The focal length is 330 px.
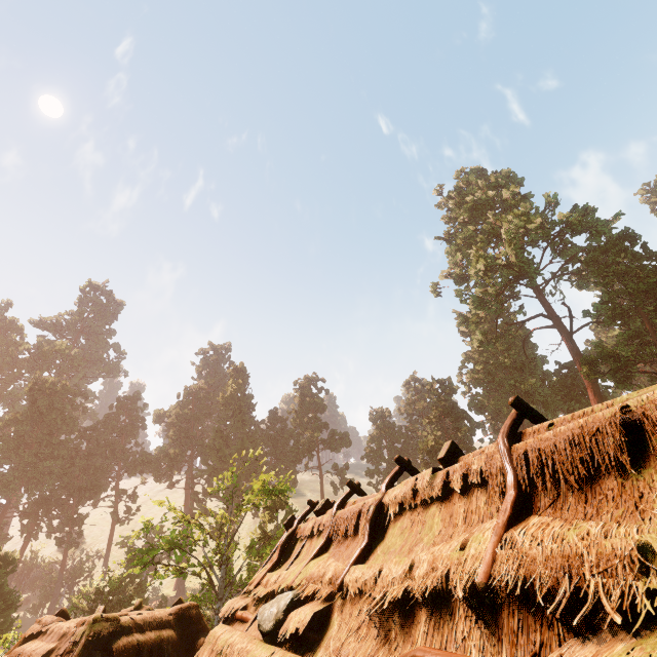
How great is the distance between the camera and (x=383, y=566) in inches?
139

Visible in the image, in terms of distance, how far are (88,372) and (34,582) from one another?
1487 inches

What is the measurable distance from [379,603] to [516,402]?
250 cm

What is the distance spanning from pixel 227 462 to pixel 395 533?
169 ft

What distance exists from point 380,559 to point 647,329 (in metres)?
38.2

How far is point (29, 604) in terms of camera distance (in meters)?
50.1

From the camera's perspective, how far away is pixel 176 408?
56094mm

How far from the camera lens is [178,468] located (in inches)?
2072

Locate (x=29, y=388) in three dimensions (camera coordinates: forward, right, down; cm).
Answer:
(4466, -4068, 816)

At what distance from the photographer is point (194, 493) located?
46.4m

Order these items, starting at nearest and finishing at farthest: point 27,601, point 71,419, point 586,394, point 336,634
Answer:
point 336,634 < point 586,394 < point 71,419 < point 27,601

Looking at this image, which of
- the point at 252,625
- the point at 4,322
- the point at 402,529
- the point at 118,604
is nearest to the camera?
the point at 402,529

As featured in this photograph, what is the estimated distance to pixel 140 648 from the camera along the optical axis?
816 centimetres

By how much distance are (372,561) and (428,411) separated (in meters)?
55.9

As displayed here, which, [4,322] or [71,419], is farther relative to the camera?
[4,322]

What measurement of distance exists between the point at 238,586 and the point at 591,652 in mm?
27383

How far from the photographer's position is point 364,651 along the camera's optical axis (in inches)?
116

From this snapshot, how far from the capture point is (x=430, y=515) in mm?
3801

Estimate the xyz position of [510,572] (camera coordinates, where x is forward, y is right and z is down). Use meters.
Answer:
(2.17, 1.20, 1.61)

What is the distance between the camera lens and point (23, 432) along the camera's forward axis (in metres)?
41.1

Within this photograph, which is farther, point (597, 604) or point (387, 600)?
point (387, 600)

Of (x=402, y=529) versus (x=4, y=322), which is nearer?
(x=402, y=529)

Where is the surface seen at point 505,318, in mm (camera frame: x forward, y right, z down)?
(47094, 25386, -1398)
